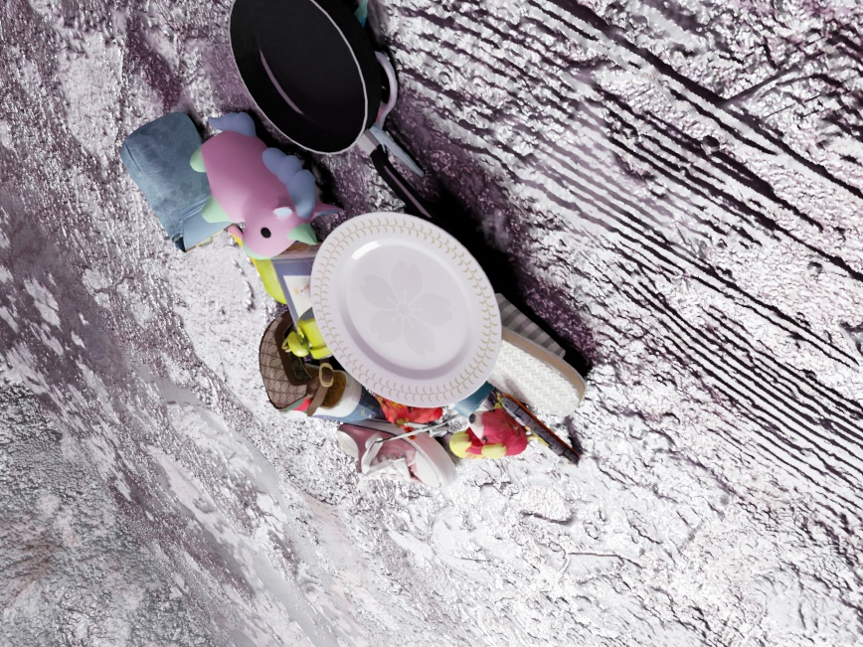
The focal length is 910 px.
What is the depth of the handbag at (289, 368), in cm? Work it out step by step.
Edges: (262, 335), (321, 405)
Physical size ≈ 13.6 cm
Apparent size = √((321 - 262)² + (405 - 335)²) = 92 px
Depth = focal length × physical size / apparent size = 910 × 13.6 / 92 = 134.5 cm
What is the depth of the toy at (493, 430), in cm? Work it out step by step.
Edges: (448, 443), (527, 430)
Physical size ≈ 9.9 cm
Apparent size = √((527 - 448)² + (443 - 430)²) = 80 px
Depth = focal length × physical size / apparent size = 910 × 9.9 / 80 = 112.6 cm
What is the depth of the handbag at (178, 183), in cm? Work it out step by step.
Edges: (148, 122), (207, 241)
Physical size ≈ 19.2 cm
Apparent size = √((207 - 148)² + (241 - 122)²) = 133 px
Depth = focal length × physical size / apparent size = 910 × 19.2 / 133 = 131.4 cm
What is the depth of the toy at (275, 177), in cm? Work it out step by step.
Edges: (201, 144), (316, 243)
Physical size ≈ 19.6 cm
Apparent size = √((316 - 201)² + (243 - 144)²) = 152 px
Depth = focal length × physical size / apparent size = 910 × 19.6 / 152 = 117.3 cm
